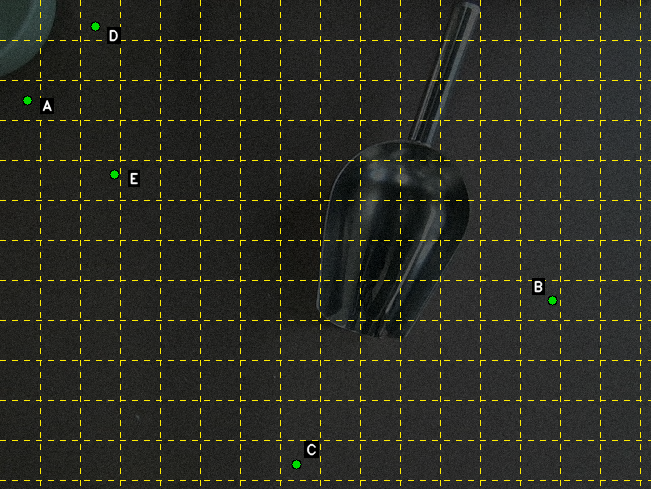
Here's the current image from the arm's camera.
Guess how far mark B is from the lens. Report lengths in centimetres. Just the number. 35.7
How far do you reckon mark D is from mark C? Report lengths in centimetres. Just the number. 37.5
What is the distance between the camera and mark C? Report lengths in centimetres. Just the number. 36.5
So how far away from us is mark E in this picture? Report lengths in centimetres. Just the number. 36.6
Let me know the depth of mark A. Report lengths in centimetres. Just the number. 36.8
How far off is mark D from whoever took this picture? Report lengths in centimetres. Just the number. 36.5
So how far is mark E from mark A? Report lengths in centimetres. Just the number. 9.1
